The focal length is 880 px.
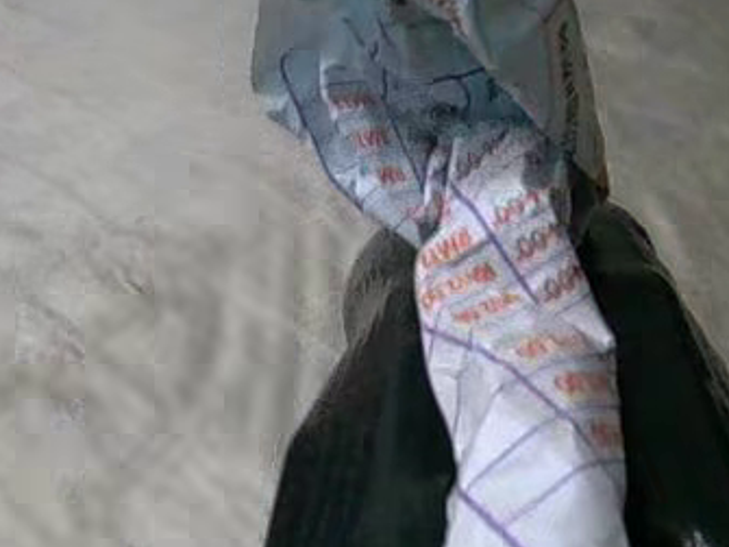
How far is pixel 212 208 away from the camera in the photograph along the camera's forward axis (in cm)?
72.0

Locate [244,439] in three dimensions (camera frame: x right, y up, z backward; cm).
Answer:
(-7.0, -9.7, -54.2)

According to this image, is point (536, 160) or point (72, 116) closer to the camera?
point (536, 160)

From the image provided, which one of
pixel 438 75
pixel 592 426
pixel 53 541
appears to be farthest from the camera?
pixel 53 541

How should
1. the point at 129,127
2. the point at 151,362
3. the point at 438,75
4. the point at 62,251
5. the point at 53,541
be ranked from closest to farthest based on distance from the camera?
1. the point at 438,75
2. the point at 53,541
3. the point at 151,362
4. the point at 62,251
5. the point at 129,127

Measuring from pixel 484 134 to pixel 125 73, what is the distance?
0.884m

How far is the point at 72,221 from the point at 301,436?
2.297 feet

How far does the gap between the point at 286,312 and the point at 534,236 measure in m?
0.556

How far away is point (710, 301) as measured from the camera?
581 mm

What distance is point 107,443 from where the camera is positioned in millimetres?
552

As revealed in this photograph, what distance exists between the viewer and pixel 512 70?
7.3 cm

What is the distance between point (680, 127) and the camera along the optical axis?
2.419ft

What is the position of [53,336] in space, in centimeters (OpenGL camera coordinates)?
(-21.2, -4.2, -62.9)

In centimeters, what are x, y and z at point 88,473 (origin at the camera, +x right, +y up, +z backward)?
(-15.9, -11.5, -53.8)

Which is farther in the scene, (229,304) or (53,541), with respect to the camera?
(229,304)

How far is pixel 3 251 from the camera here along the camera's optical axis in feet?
2.320

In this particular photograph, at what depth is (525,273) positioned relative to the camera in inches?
2.61

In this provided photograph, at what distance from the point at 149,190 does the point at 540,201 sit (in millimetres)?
708

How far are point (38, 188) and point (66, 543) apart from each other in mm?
363

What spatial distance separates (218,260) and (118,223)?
0.103m

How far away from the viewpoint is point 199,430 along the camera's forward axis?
0.552 m

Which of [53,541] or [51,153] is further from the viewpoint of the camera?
[51,153]

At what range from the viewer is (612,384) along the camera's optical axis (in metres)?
0.062
